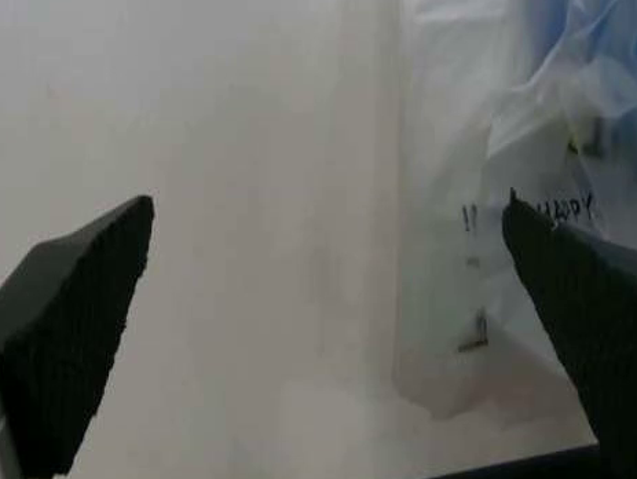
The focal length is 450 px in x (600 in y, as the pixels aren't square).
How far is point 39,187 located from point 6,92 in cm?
4.9

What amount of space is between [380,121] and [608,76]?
152 millimetres

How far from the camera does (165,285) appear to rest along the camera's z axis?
1.048ft

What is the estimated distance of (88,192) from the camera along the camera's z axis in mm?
293

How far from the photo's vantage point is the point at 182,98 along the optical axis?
11.34 inches

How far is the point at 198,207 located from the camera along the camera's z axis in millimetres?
309

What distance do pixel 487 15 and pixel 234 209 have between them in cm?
19.2

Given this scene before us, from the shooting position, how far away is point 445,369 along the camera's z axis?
1.094 ft

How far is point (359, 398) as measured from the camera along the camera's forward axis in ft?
1.212

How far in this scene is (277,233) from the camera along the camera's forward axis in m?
0.323

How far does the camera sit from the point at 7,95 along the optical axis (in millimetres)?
269

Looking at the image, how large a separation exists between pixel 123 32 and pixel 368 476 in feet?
1.050

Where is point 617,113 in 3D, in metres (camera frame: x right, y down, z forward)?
(0.200, -0.064, 0.310)

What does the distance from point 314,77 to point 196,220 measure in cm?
11.1

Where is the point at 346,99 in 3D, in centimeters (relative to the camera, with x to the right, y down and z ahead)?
(1.8, -7.2, 30.7)

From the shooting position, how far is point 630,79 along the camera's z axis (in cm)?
30.6

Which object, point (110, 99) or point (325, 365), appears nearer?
point (110, 99)

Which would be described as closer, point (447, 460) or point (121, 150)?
point (121, 150)

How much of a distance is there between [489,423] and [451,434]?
0.031 metres

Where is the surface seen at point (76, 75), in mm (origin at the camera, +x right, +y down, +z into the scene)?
(-156, -79, 273)
